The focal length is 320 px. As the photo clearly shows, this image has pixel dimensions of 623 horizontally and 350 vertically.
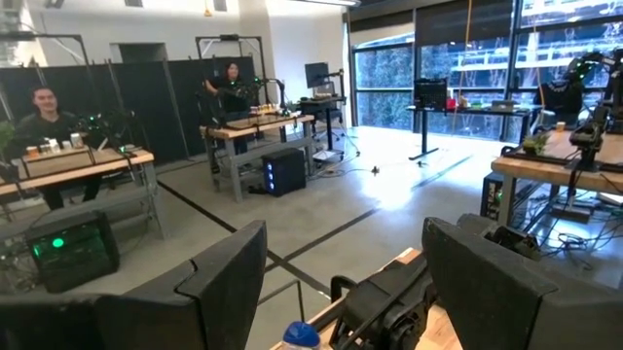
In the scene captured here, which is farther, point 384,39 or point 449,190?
point 384,39

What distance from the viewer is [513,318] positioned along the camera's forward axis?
0.209 ft

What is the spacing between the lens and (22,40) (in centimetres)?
331.1

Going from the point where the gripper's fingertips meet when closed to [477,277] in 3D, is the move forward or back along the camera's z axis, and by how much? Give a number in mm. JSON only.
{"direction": "back", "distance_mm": 34}

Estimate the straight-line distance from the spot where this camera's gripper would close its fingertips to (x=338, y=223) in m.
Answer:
2.876

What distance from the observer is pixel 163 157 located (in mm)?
4344

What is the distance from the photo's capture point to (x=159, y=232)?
9.791ft

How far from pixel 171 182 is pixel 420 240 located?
335.4 cm

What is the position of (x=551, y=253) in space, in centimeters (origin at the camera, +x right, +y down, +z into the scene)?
(159.9, 50.9, 211.0)

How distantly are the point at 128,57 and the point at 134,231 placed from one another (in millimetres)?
2284

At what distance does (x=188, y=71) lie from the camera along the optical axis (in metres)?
4.337

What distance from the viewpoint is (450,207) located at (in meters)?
3.036

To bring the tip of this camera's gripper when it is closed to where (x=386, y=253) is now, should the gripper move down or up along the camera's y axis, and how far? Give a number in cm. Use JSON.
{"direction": "down", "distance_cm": 56.5}

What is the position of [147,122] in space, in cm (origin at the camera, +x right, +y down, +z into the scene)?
(-218.7, -73.4, 409.9)

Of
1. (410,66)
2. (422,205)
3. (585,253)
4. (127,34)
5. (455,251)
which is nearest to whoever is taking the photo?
(455,251)

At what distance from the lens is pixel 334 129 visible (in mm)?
5019

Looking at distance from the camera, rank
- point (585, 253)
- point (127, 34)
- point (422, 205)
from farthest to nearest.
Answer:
point (127, 34) > point (422, 205) > point (585, 253)

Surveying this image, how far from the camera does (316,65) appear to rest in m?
4.183

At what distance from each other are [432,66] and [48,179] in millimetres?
4769

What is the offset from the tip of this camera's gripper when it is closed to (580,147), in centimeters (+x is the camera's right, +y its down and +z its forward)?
(127.2, -16.8, 139.6)

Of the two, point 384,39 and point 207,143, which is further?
point 384,39

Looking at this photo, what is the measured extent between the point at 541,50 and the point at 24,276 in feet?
18.917

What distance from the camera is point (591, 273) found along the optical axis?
1.910 meters

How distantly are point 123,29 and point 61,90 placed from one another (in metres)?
1.032

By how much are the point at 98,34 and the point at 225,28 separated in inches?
64.07

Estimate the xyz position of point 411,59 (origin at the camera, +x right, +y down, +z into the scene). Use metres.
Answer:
(1.507, -1.851, 4.911)

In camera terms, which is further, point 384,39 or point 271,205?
point 384,39
